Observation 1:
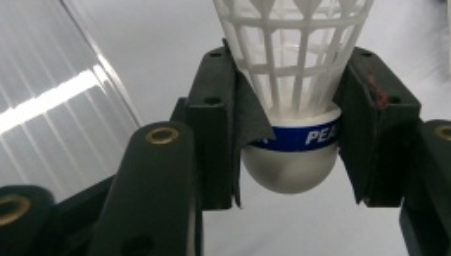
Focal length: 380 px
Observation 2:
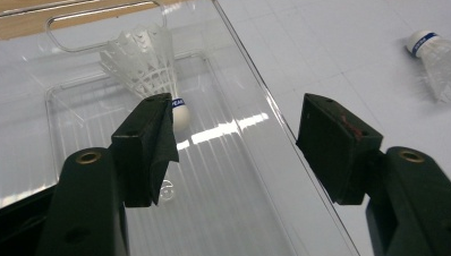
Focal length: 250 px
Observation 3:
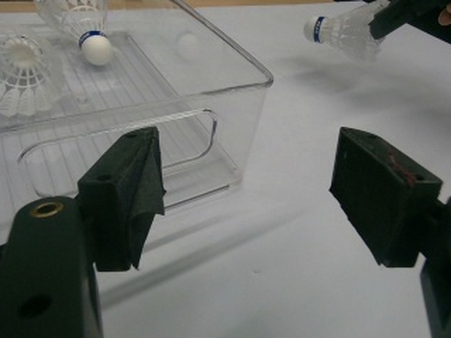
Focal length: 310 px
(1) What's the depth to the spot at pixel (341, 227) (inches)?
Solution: 7.7
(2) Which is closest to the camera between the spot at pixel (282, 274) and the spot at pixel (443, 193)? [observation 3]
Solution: spot at pixel (282, 274)
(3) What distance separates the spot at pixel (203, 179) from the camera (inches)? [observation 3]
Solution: 8.2
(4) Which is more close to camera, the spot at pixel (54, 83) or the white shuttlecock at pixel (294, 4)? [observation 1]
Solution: white shuttlecock at pixel (294, 4)
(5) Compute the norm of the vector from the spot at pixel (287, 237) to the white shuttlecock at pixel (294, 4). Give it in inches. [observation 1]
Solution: 5.7
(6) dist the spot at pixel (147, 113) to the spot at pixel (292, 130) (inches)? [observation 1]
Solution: 4.6
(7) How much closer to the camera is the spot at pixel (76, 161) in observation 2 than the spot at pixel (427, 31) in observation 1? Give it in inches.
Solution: 5.9
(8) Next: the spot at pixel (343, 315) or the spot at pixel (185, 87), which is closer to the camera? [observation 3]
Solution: spot at pixel (343, 315)
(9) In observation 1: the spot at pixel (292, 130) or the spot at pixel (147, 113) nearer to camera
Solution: spot at pixel (292, 130)
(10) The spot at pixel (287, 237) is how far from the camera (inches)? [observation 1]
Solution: 7.4
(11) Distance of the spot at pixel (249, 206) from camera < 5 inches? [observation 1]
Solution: No
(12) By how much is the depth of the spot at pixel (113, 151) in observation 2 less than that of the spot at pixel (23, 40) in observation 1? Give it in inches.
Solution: 4.7
